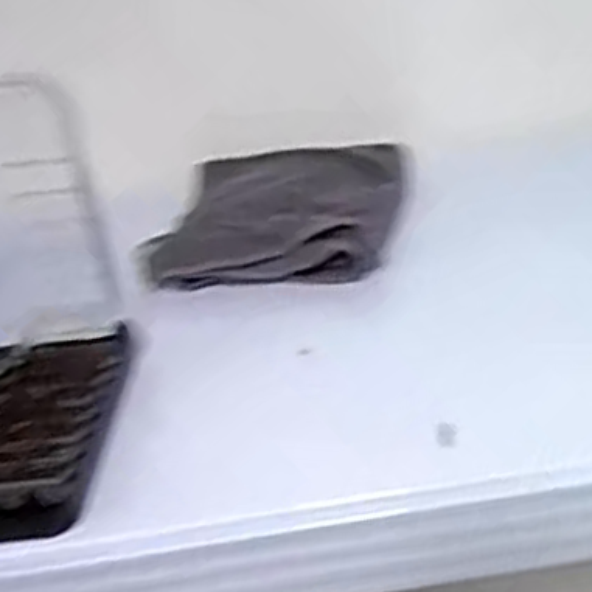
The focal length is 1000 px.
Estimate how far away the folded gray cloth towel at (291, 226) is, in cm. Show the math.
Opposite edges: (144, 248), (393, 235)
Physical size ≈ 16.9 cm
Size in pixels = sqrt((393 - 144)^2 + (248 - 235)^2) = 249 px
Depth = focal length * physical size / size in pixels = 1000 * 16.9 / 249 = 67.9 cm
